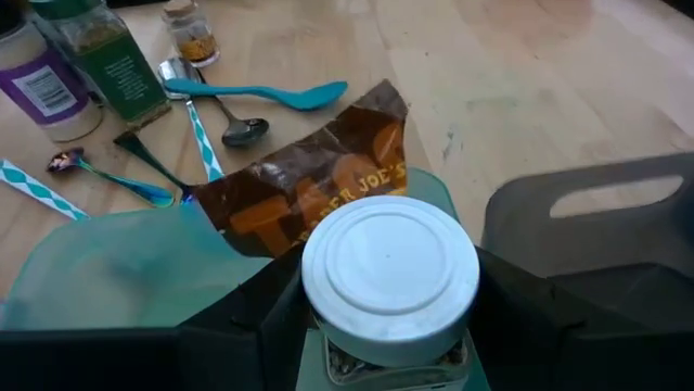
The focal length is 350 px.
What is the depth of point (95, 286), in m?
0.215
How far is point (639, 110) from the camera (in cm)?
27.4
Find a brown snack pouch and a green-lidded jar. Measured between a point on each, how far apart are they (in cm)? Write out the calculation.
Brown snack pouch: pixel (266, 204), depth ≈ 11.2 cm
Green-lidded jar: pixel (94, 32), depth ≈ 25.0 cm
Offset in the image plane ≈ 19.7 cm
Depth offset = 25.0 - 11.2 = 13.8 cm
Straight-line distance = sqrt(offset in the image plane^2 + depth offset^2) = sqrt(19.7^2 + 13.8^2) = 24.1 cm
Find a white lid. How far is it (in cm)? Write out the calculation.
Pixel: (392, 265)
Opposite edges: (303, 268), (478, 268)
Size in the image = 478 - 303 = 175 px
Physical size ≈ 4.2 cm
Distance from the camera = focal length * physical size / size in the image = 350 * 4.2 / 175 = 8.4 cm
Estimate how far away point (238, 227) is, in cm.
11.2
